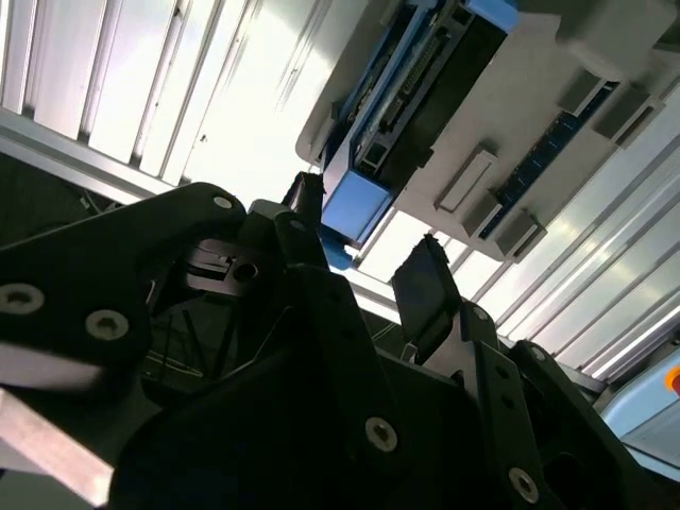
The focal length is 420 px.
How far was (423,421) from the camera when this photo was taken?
80 mm

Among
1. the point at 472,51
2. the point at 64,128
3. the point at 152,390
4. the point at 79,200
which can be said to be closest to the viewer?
the point at 152,390

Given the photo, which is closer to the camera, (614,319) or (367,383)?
(367,383)

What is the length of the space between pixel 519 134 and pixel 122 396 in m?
0.315

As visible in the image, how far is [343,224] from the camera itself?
17.7 cm

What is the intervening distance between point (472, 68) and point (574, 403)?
4.41 inches

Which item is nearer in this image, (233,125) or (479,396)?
(479,396)

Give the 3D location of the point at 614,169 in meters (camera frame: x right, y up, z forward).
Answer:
(0.219, 0.066, 0.331)

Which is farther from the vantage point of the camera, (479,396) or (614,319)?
(614,319)

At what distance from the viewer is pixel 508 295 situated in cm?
39.8

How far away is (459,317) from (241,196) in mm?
263

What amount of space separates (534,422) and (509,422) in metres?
0.029

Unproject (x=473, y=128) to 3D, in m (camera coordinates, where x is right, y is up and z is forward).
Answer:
(0.098, 0.091, 0.305)

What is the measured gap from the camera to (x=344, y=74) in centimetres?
29.0

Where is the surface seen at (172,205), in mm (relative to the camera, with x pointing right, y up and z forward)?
(-37, 11, 93)

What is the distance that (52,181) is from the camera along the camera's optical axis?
1214mm

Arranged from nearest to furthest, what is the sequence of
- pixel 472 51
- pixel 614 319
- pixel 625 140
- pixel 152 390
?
pixel 152 390 → pixel 472 51 → pixel 625 140 → pixel 614 319

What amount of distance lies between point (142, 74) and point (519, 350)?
0.301m

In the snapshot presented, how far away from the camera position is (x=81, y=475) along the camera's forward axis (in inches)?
2.22

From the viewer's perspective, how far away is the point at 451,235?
1.164 feet

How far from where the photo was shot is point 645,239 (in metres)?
0.364

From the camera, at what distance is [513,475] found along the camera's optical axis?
0.222ft

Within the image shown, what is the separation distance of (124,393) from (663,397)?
1.721 ft
